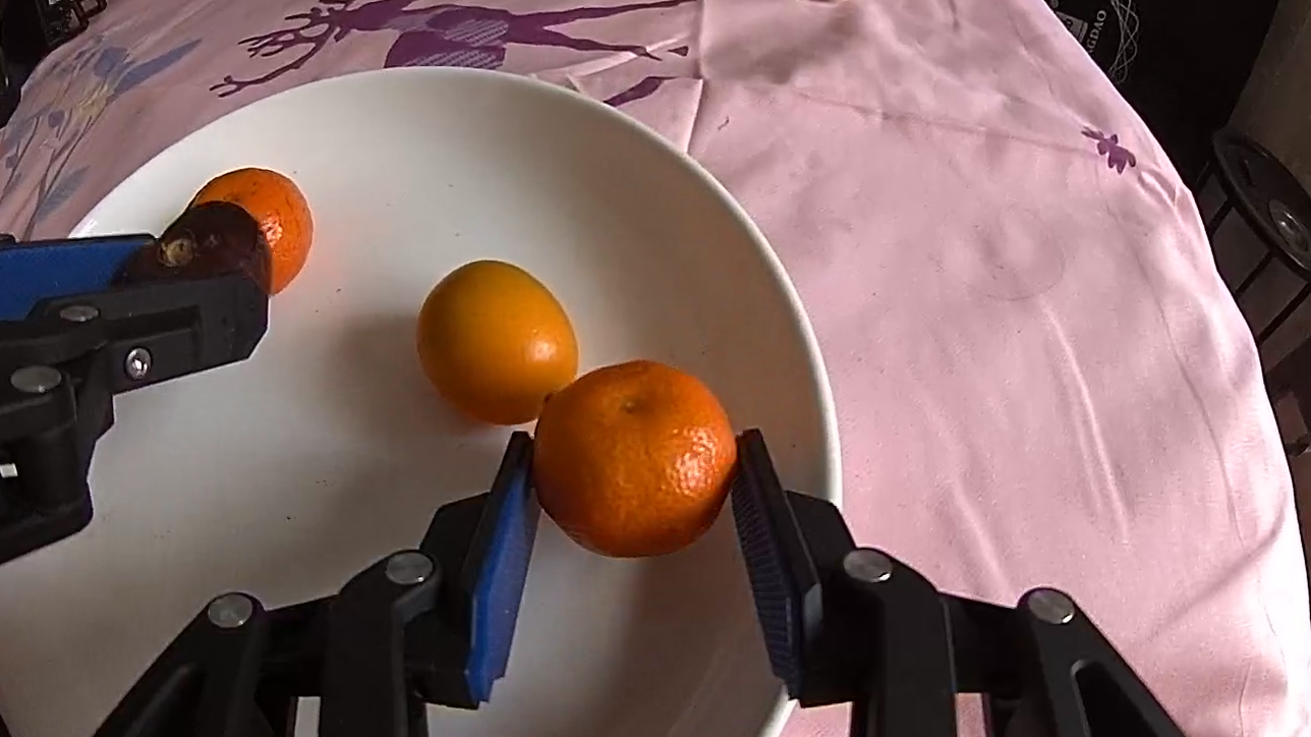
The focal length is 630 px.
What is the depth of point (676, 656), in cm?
11.4
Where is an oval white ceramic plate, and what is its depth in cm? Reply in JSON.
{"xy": [273, 473], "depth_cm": 14.3}
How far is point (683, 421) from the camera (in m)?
0.108
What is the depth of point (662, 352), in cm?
15.9
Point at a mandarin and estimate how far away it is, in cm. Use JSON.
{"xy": [635, 446], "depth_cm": 10.3}
